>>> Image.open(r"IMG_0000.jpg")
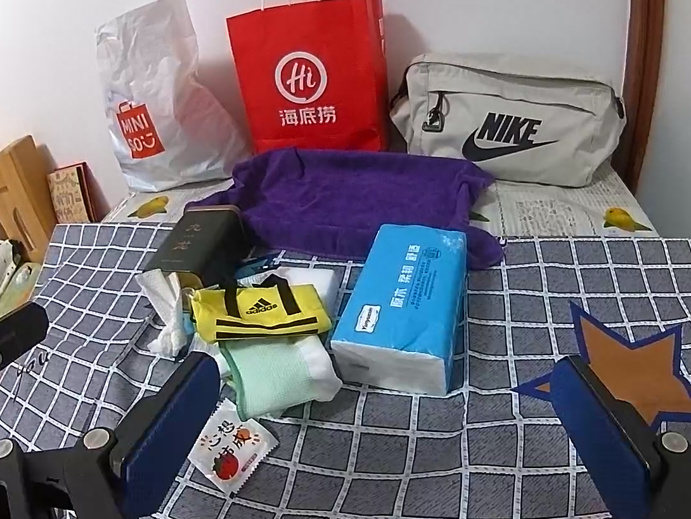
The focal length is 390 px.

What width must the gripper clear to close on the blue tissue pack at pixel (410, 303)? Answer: about 94 mm
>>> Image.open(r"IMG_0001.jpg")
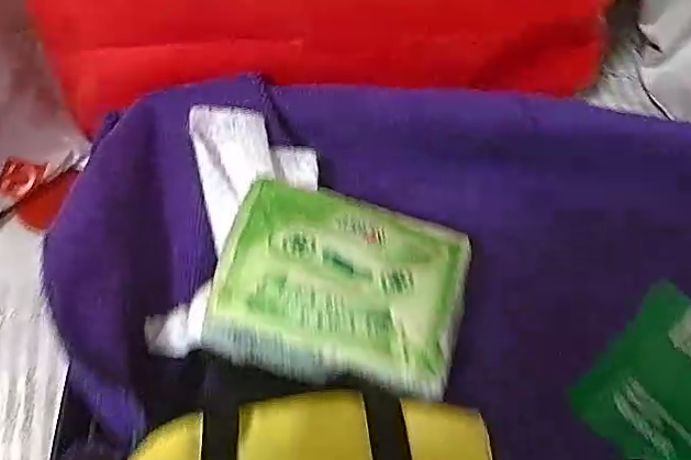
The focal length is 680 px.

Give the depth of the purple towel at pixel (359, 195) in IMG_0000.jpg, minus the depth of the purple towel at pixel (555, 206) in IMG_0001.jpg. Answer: 288 mm
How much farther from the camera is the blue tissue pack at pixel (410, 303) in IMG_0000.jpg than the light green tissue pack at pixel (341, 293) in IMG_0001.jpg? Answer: 109 mm
